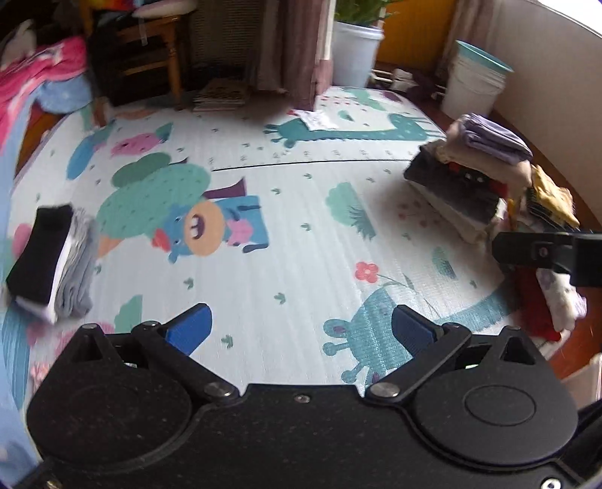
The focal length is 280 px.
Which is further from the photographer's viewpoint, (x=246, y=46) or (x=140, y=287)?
(x=246, y=46)

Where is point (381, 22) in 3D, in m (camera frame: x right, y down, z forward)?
(0.442, -1.219, 1.145)

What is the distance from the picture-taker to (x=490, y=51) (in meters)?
1.16

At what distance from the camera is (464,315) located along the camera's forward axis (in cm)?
55.5

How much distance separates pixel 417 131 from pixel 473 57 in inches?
23.98

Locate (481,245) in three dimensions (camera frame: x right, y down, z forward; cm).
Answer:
(52.3, 0.8, 69.9)

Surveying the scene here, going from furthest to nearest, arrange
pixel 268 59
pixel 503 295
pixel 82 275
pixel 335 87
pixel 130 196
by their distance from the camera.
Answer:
1. pixel 335 87
2. pixel 268 59
3. pixel 130 196
4. pixel 503 295
5. pixel 82 275

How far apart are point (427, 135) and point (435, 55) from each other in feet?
3.21

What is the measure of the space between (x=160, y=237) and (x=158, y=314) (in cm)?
19.8

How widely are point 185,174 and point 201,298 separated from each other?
1.338ft

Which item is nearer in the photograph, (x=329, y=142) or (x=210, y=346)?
(x=210, y=346)

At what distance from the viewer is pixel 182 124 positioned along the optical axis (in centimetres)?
93.3

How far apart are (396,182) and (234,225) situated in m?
0.50

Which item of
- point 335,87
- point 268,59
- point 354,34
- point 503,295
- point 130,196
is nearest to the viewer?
point 503,295

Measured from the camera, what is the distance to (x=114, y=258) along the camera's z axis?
0.55m

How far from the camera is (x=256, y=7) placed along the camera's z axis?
0.97m

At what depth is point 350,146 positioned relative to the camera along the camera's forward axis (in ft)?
3.01

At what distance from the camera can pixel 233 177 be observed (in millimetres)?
755

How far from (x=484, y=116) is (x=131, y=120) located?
179.1 cm

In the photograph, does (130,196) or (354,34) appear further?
(354,34)

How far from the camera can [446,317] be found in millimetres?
549

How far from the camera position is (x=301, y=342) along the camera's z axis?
49.3cm

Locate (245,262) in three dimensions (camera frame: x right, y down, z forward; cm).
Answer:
(-12.0, 4.3, 58.7)
